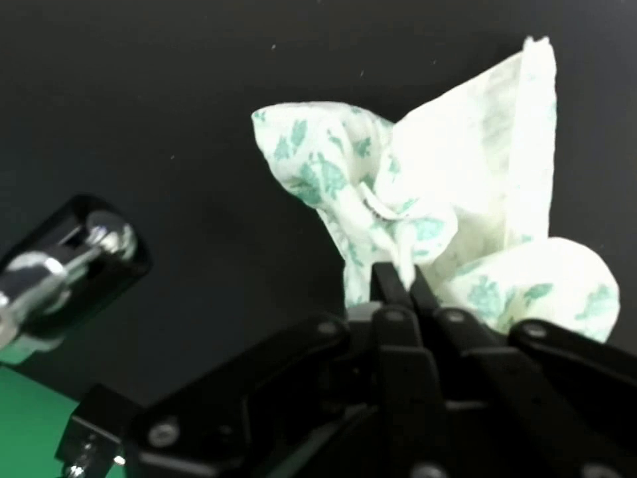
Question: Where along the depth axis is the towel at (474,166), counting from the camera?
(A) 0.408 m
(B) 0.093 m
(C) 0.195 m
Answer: (C)

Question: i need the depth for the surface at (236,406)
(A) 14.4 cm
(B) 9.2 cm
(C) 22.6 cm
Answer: (B)

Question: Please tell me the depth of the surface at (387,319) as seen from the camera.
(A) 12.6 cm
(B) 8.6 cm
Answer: (A)

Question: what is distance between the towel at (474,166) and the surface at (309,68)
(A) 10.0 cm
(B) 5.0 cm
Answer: (A)

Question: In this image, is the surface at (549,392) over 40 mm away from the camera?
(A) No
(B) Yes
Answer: (B)

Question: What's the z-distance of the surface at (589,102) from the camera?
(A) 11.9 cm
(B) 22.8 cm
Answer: (B)

